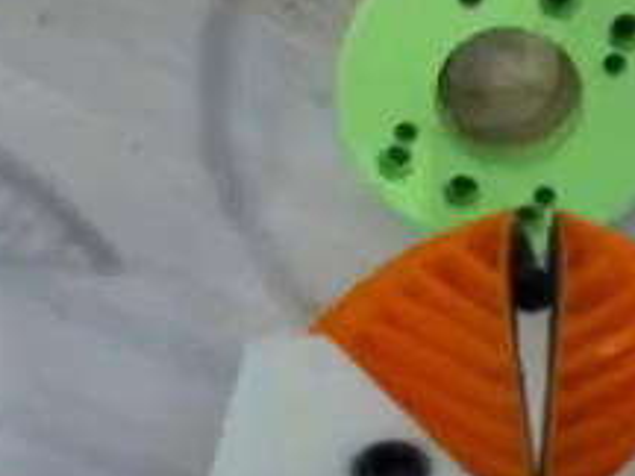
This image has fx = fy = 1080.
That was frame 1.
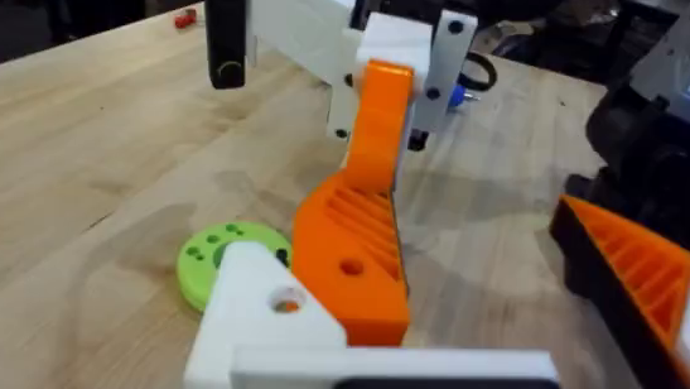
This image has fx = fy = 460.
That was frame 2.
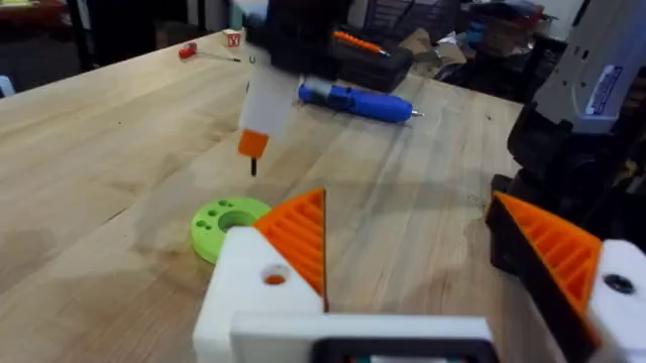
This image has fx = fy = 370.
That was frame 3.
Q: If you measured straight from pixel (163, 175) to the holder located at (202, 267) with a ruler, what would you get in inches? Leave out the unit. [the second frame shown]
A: 6.0
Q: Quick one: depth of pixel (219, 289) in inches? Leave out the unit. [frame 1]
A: 12.9
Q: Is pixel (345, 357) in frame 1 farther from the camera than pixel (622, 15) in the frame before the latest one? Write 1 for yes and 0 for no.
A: 0
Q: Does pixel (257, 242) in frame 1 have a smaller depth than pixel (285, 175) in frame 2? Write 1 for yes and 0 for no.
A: 1
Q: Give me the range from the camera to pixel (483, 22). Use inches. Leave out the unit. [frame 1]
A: 10.4
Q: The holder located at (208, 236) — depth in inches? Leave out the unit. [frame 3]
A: 13.9
